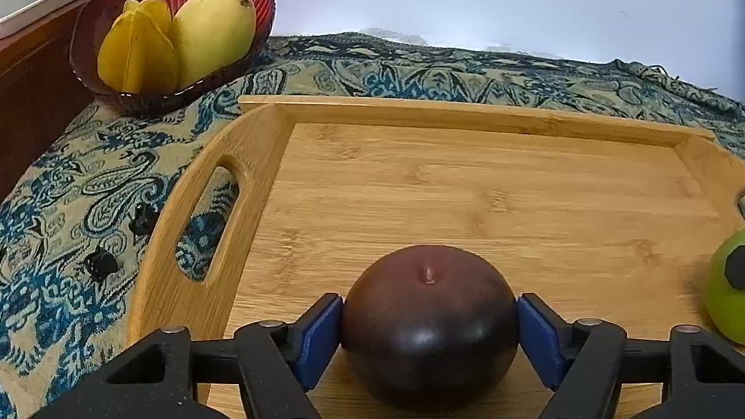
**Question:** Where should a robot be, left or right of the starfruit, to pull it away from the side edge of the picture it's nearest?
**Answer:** right

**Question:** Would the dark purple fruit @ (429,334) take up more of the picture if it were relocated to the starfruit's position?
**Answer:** no

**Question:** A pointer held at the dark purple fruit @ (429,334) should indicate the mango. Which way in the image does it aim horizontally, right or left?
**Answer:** left

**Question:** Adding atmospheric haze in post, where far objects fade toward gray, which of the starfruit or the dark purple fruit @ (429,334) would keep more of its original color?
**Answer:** the dark purple fruit

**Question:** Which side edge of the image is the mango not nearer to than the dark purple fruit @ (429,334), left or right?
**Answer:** right

